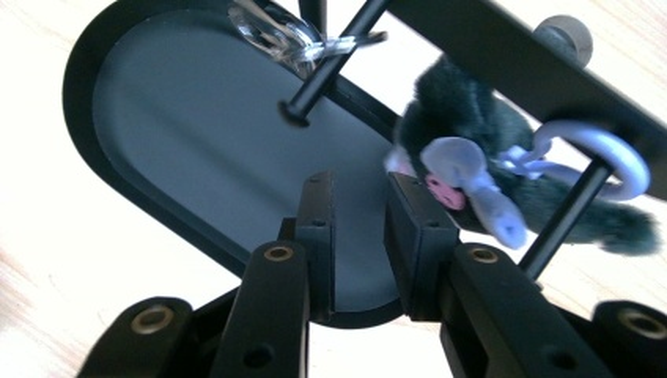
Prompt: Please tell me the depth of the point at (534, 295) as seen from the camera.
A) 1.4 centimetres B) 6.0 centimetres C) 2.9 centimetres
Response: B)

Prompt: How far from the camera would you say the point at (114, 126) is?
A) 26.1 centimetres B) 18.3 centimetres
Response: A)

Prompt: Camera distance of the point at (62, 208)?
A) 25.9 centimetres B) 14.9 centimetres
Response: A)

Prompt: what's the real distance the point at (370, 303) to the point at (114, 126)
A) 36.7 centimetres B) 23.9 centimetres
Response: B)

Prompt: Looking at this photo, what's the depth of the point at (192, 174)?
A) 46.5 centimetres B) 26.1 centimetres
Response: B)

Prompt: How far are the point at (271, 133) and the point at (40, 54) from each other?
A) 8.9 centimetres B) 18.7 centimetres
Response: B)

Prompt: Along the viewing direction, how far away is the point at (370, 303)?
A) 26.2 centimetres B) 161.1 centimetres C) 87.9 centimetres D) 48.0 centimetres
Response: A)

